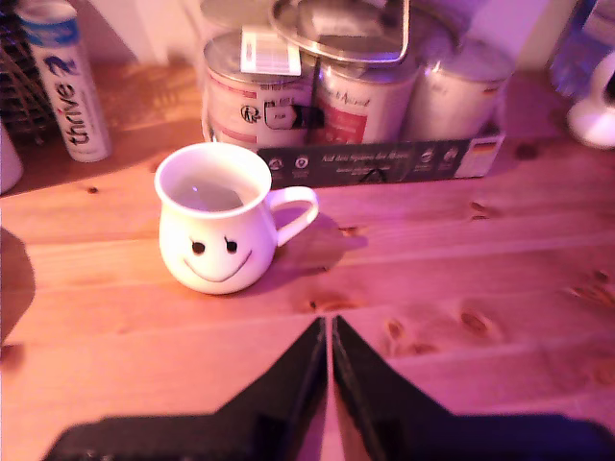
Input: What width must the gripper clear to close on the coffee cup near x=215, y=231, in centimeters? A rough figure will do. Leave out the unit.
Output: 11
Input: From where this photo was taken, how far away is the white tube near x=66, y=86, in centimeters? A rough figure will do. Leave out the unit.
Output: 38
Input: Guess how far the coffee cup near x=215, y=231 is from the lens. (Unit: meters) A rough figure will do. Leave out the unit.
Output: 0.29
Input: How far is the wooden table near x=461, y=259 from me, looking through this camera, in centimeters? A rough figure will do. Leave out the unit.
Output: 40
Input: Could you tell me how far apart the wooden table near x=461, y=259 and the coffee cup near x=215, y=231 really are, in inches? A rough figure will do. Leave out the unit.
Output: 9
